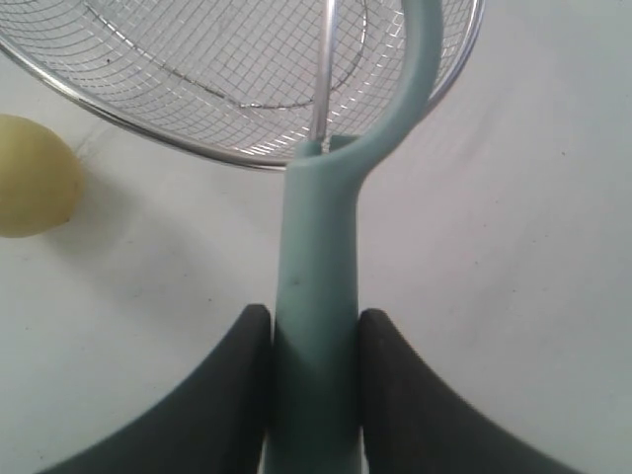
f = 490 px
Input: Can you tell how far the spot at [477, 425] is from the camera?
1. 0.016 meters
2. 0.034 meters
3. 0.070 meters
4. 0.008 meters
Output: 3. 0.070 meters
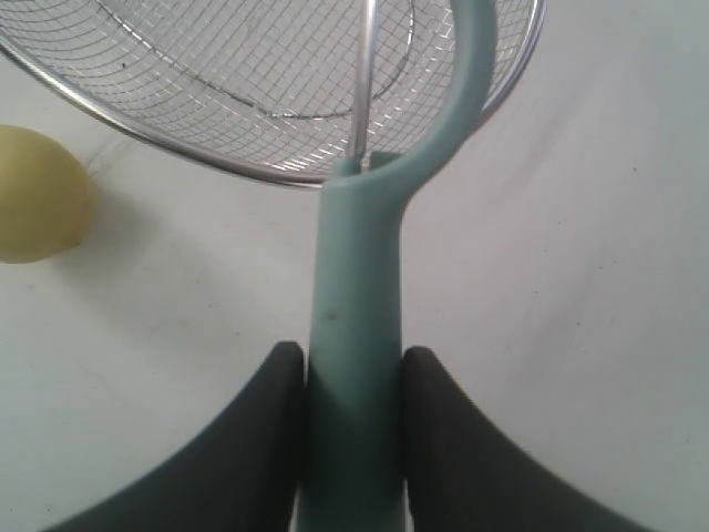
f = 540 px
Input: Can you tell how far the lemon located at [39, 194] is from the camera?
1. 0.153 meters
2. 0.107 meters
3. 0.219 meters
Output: 3. 0.219 meters
